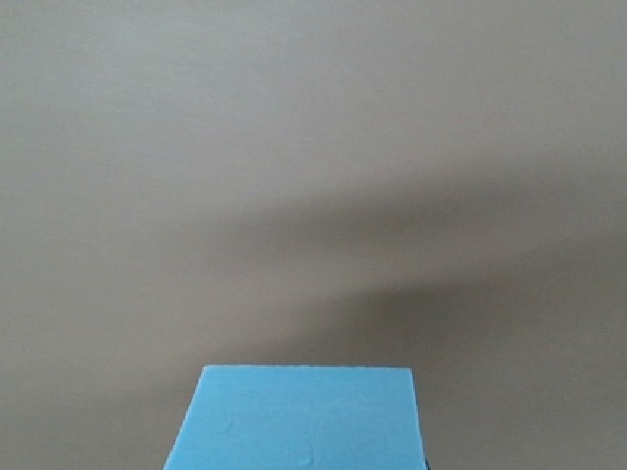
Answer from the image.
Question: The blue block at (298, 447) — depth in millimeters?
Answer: 129

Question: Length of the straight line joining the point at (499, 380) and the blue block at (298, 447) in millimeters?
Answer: 236

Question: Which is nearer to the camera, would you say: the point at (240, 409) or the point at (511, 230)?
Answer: point at (240, 409)

